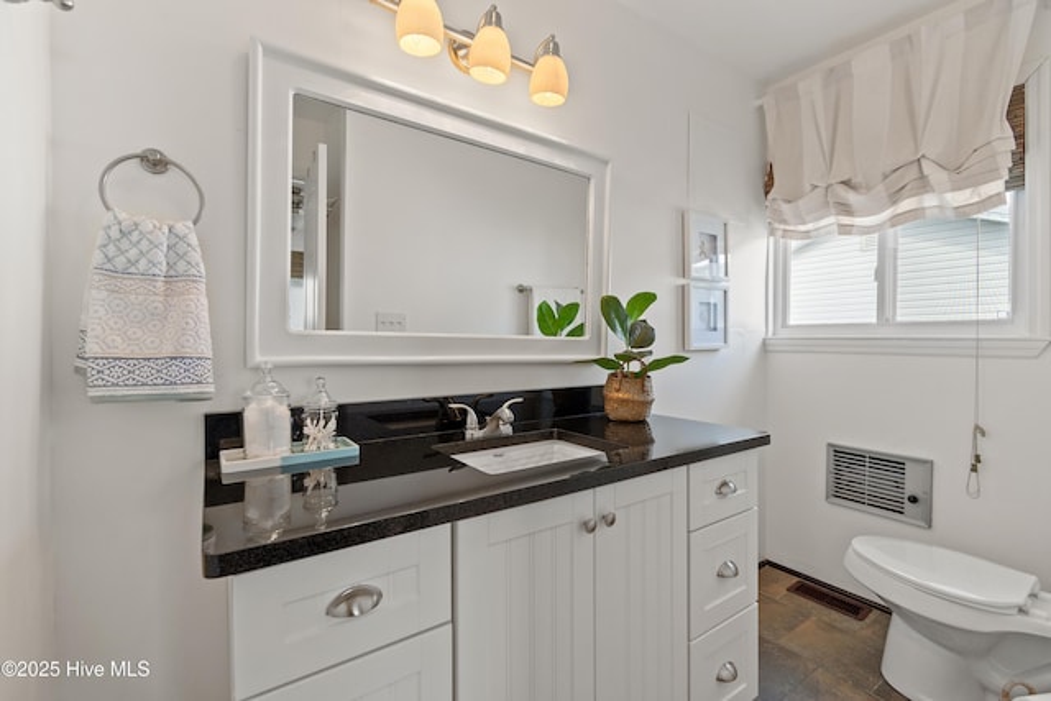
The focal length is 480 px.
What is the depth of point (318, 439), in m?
1.059
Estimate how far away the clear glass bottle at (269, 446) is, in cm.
97.8
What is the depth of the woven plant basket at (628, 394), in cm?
157.7
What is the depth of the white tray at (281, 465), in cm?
97.7
